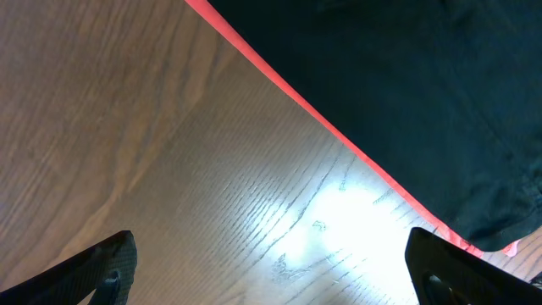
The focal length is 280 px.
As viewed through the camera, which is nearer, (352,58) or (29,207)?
(352,58)

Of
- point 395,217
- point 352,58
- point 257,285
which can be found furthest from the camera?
point 257,285

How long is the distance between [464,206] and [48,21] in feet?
1.500

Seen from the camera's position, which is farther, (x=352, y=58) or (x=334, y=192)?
(x=334, y=192)

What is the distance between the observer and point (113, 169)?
0.289 m

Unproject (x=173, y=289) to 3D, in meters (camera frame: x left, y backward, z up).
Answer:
(0.116, -0.332, -0.168)

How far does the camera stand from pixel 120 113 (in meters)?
0.273

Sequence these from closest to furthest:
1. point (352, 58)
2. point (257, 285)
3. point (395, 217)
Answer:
point (352, 58), point (395, 217), point (257, 285)

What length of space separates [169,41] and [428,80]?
24.9 cm

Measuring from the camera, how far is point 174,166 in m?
0.289

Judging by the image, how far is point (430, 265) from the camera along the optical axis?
8.1 cm

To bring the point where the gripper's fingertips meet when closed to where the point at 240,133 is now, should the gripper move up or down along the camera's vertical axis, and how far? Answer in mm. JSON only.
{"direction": "up", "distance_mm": 53}

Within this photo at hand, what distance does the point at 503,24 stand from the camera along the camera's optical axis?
25.2 cm

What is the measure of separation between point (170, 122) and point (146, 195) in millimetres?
87

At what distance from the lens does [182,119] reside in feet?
0.905

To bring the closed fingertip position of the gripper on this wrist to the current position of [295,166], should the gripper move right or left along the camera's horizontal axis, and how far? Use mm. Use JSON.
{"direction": "right", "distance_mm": 29}

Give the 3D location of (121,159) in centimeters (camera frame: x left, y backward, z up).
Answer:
(15.4, -28.6, -0.9)

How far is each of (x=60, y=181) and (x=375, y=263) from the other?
367 mm

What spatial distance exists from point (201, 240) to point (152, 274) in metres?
0.077

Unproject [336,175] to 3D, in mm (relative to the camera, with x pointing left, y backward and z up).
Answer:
(-73, -295, -26)

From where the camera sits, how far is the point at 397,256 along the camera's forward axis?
1.064 ft

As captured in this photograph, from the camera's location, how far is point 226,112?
0.275 metres

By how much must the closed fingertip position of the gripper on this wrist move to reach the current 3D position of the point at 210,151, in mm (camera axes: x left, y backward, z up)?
(60, -190, 35)

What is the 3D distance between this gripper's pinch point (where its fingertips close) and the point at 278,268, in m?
0.254

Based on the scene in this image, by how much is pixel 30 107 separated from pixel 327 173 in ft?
1.007

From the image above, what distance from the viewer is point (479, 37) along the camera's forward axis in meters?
0.255

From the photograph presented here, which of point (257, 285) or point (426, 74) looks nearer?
point (426, 74)
